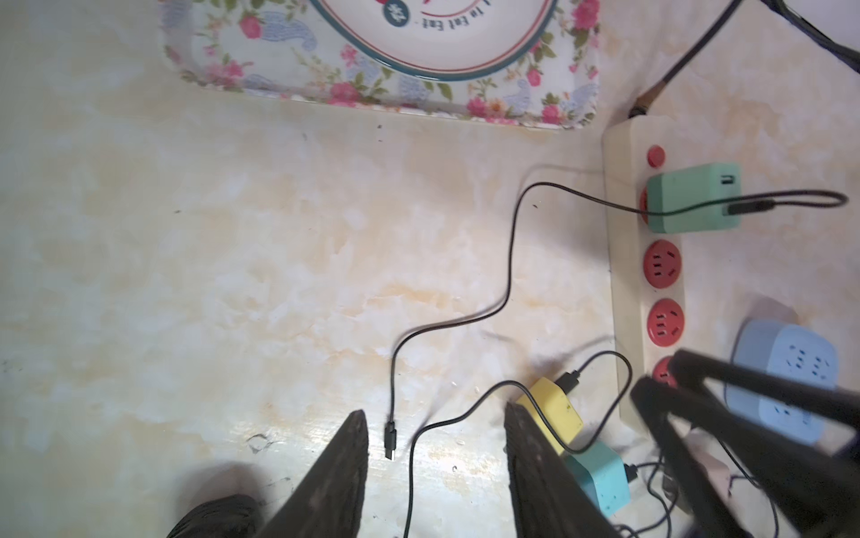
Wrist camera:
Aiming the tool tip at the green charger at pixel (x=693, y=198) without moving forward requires 17.2 centimeters to the right and 3.2 centimeters up.
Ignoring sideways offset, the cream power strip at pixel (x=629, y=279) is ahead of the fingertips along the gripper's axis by 15.3 centimeters.
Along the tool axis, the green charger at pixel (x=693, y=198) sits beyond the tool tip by 13.2 centimeters.
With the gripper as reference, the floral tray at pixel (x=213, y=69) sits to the left.
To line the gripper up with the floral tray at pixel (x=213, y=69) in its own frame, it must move 10.2 centimeters up.
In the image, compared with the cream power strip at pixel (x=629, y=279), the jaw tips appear lower.
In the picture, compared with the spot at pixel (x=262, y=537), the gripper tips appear higher.
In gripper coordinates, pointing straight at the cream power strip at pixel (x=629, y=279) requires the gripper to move down.
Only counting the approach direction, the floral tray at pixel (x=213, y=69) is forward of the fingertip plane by 15.5 centimeters.
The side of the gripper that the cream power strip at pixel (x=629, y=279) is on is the right.
